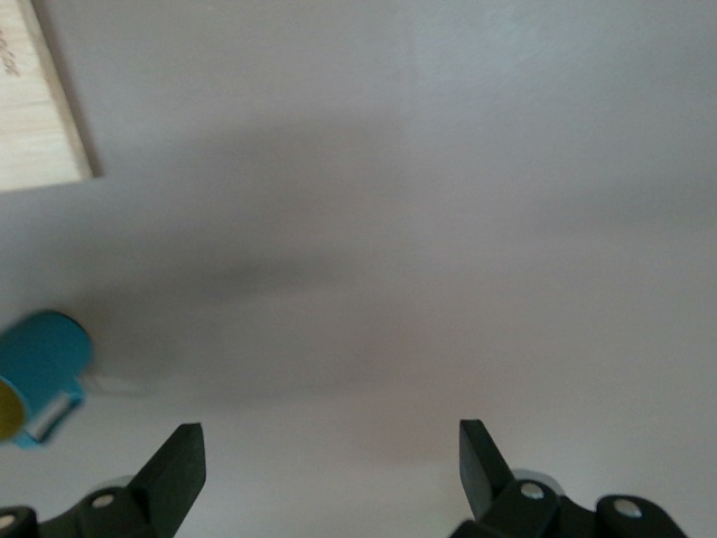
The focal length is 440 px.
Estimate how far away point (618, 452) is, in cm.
48.5
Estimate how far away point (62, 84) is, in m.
0.349
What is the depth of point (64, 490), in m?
0.521
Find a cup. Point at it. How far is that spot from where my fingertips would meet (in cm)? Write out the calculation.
Where the fingertips would meet: pixel (332, 428), depth ≈ 16.4 cm
Cup: pixel (46, 350), depth ≈ 38.9 cm
Ahead = object depth − fingertip depth = 38.9 − 16.4 = 22.5 cm
Right of the fingertips ≈ -27.5 cm
Down from the fingertips ≈ 1.2 cm
Total distance = √(ahead² + right² + down²) = √(22.5² + (-27.5)² + 1.2²) = 35.6 cm
